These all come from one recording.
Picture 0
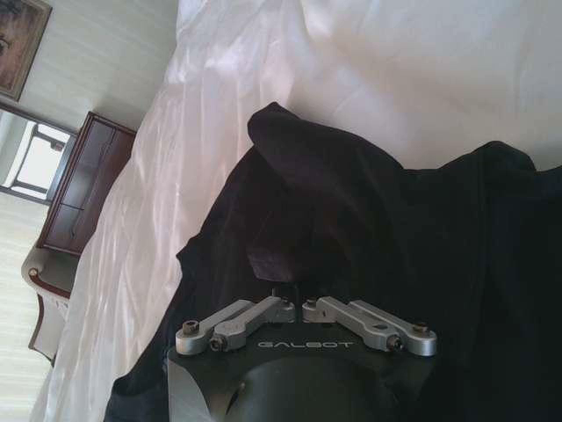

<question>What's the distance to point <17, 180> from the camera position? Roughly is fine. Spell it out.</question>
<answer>two hundred eighty-nine centimetres</answer>
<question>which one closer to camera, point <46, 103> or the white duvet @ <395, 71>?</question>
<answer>the white duvet @ <395, 71></answer>
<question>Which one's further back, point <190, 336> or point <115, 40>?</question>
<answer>point <115, 40></answer>
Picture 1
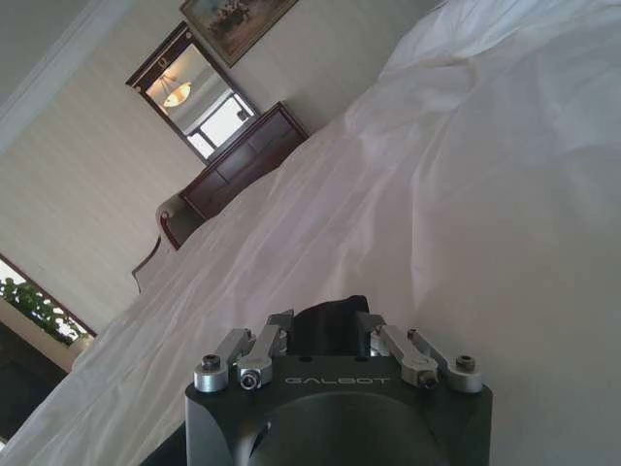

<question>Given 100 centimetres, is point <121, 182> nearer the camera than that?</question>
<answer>nope</answer>
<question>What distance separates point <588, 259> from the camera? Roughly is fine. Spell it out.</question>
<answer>seventeen centimetres</answer>
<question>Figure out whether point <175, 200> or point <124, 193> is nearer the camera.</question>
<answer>point <175, 200></answer>
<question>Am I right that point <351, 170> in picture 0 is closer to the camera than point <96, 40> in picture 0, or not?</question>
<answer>yep</answer>
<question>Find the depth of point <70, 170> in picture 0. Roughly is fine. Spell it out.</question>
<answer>two hundred sixty-five centimetres</answer>
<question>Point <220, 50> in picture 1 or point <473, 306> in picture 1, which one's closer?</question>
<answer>point <473, 306> in picture 1</answer>
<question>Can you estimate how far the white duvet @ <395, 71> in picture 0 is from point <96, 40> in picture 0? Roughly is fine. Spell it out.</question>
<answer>three hundred forty centimetres</answer>
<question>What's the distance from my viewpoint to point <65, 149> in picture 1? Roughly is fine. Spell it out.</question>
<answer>three hundred fifty-five centimetres</answer>
